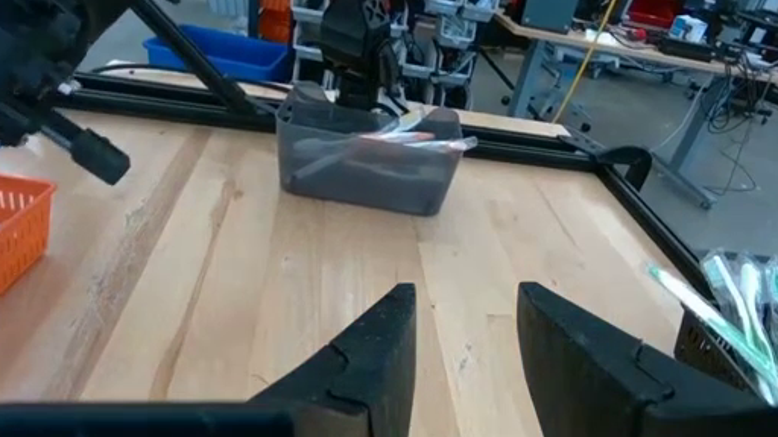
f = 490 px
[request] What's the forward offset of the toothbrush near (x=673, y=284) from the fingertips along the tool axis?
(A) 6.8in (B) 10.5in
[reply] B
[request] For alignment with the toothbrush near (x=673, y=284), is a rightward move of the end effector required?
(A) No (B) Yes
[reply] B
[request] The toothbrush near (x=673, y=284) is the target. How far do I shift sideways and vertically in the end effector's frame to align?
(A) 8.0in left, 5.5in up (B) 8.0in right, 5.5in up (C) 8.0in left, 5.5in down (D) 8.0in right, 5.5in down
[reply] D
